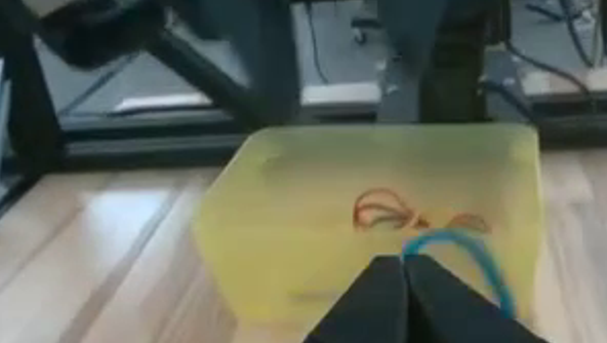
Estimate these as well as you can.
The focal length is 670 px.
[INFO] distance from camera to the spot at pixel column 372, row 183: 46.1 centimeters
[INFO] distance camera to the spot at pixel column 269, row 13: 14.1 centimeters
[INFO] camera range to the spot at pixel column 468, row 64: 50.5 centimeters
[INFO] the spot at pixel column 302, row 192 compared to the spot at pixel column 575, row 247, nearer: the spot at pixel column 575, row 247
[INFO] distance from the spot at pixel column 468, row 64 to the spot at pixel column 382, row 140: 10.9 centimeters
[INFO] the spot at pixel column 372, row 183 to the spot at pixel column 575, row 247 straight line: 13.9 centimeters
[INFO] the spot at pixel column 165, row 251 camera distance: 46.2 centimeters
